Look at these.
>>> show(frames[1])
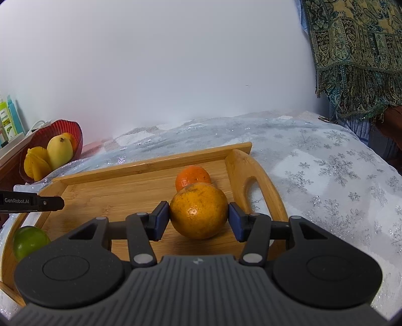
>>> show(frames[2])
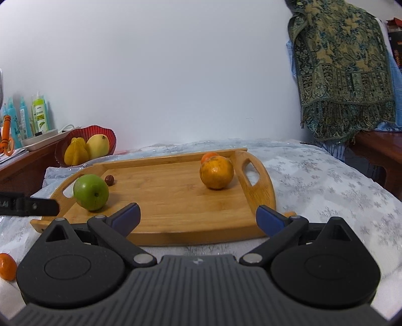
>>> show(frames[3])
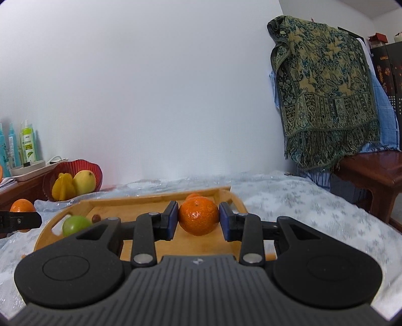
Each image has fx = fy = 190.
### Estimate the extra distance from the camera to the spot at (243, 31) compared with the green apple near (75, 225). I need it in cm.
roughly 41 centimeters

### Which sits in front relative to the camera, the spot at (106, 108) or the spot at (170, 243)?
the spot at (170, 243)

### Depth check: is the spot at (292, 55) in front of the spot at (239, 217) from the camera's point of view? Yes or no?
no

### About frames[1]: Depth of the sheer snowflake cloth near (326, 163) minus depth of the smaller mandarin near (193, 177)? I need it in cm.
roughly 4 centimeters

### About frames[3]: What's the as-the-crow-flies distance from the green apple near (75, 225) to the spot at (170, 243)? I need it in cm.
roughly 15 centimeters

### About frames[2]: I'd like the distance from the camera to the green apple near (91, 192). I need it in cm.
roughly 24 centimeters

